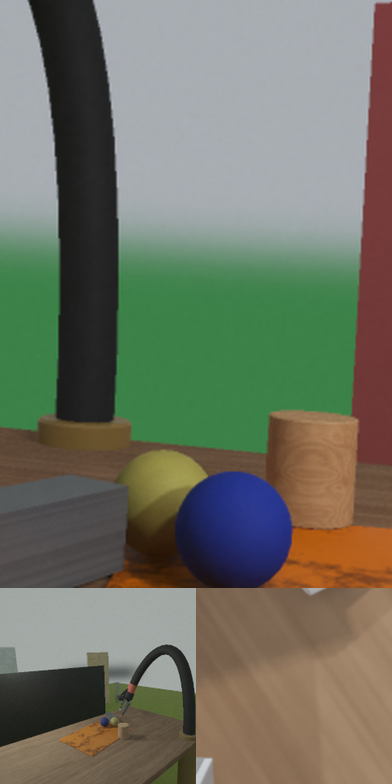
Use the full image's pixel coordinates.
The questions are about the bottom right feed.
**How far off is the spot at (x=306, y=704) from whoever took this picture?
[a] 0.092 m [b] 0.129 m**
[b] 0.129 m

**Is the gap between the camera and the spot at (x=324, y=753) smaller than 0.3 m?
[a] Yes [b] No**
[a] Yes

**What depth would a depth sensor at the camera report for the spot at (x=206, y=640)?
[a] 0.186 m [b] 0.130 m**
[b] 0.130 m

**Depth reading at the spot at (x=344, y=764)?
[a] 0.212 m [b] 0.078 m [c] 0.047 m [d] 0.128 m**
[d] 0.128 m

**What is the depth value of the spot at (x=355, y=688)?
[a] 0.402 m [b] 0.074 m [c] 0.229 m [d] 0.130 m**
[d] 0.130 m

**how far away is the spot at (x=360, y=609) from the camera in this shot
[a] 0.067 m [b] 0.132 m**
[b] 0.132 m

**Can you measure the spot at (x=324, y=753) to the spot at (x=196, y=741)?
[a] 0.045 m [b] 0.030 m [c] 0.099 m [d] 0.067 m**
[b] 0.030 m

